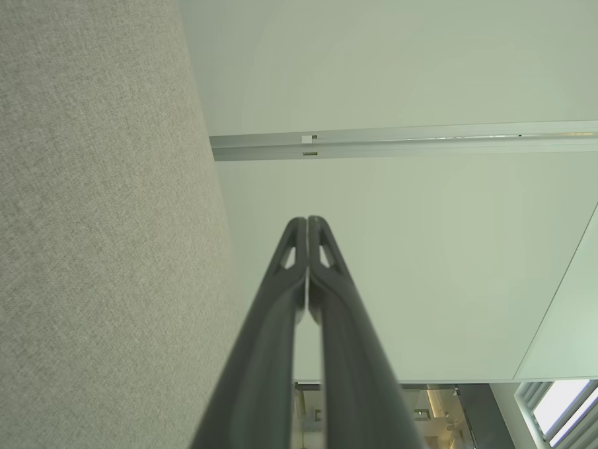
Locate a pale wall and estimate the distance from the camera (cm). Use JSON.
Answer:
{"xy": [436, 266], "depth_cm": 93.9}

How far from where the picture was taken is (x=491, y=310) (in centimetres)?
102.6

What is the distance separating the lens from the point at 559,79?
64.0 cm

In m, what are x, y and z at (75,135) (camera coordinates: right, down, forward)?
(-0.131, -0.052, 0.183)

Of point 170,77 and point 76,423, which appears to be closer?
point 76,423

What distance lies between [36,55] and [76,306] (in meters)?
0.139

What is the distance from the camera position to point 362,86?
0.670 meters

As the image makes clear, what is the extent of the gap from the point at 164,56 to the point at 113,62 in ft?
0.291

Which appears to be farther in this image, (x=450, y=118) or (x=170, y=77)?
(x=450, y=118)

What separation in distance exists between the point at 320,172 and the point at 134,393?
2.080 feet

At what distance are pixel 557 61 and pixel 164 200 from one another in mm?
795

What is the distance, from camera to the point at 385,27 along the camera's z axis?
604 mm

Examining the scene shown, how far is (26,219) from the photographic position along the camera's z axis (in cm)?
15.4

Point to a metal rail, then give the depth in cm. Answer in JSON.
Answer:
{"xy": [455, 141], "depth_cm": 72.6}

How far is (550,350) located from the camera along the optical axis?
1119 mm

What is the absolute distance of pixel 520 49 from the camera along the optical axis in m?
0.614

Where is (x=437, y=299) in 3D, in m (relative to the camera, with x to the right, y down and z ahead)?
(0.432, 0.230, 1.011)

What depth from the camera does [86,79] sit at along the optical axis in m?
0.189

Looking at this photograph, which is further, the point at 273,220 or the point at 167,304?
the point at 273,220
